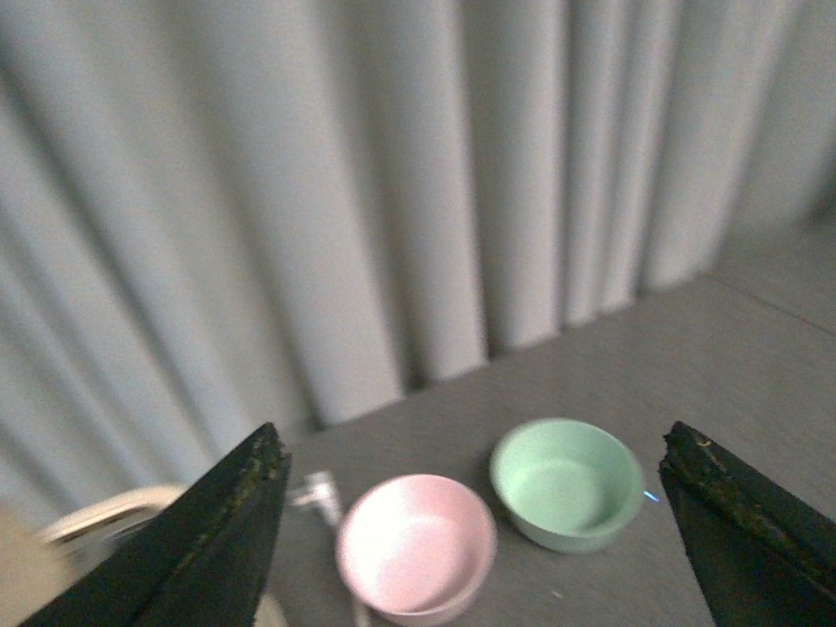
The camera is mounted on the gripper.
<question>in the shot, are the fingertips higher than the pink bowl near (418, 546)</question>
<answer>Yes.</answer>
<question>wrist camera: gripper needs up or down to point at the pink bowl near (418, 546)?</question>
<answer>Down.</answer>
